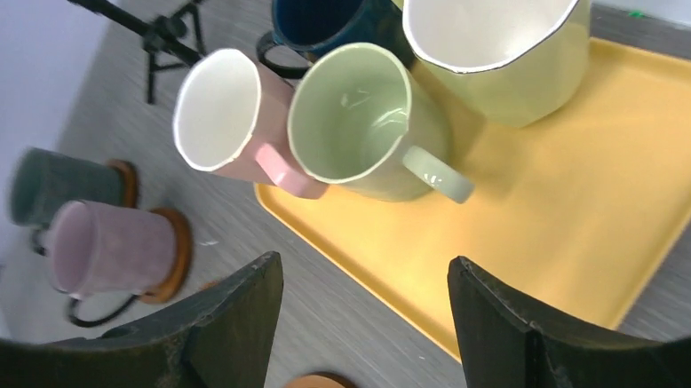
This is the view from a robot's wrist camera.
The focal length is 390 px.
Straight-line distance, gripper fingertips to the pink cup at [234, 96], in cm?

The gap is 17.6 centimeters.

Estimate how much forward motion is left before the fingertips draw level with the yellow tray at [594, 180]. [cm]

Close to 8.7 centimeters.

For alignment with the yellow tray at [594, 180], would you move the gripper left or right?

Right, I think.

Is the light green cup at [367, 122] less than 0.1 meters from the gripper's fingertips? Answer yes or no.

No.

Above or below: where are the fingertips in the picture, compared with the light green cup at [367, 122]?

In the picture, the fingertips are below the light green cup at [367, 122].

